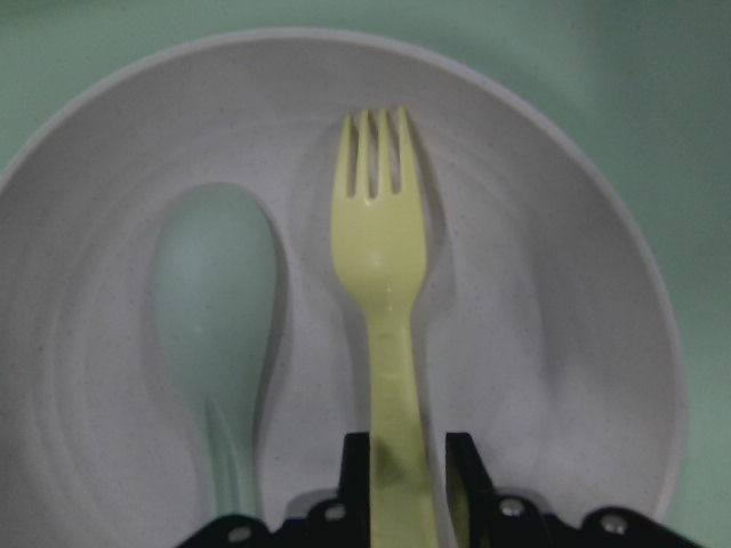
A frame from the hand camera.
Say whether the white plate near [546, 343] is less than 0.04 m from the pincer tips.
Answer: No.
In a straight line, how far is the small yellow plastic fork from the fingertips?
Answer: 0.072 m.
